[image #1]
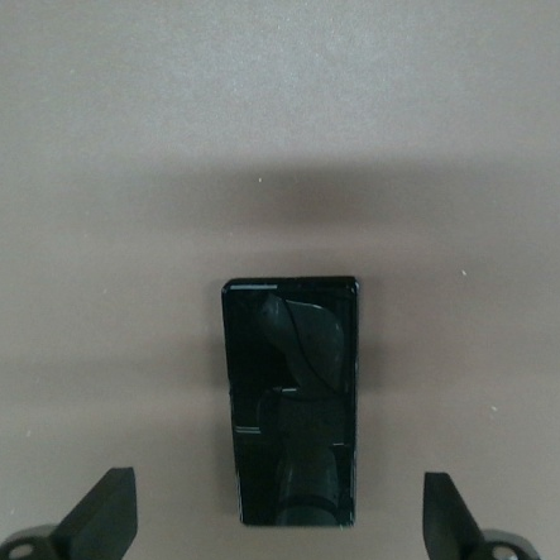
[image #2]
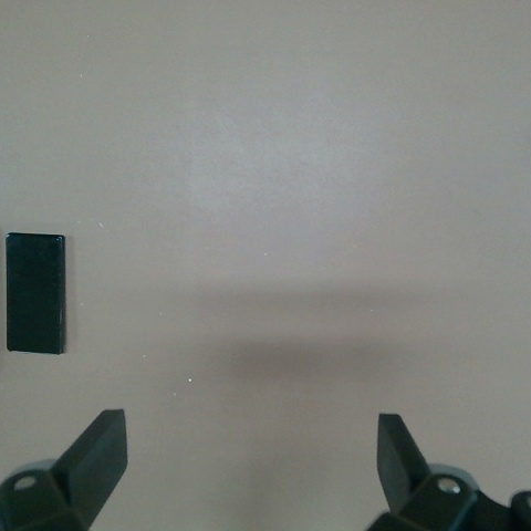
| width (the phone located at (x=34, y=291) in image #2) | 7.5 cm |
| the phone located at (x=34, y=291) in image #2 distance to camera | 55.0 cm |
